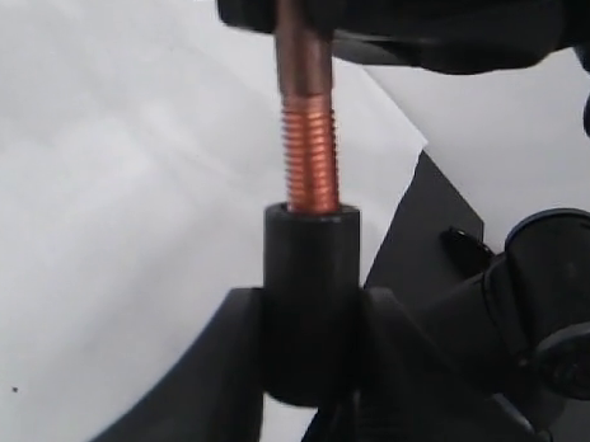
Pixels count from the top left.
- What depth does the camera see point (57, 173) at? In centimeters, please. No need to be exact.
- Around 30 cm
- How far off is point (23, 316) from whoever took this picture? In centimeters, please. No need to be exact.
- Around 26 cm
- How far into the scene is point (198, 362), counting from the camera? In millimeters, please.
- Around 90 mm
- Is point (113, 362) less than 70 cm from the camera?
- Yes
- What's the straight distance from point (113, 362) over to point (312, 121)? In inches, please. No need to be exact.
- Around 8 in
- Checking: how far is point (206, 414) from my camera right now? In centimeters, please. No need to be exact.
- Around 8 cm
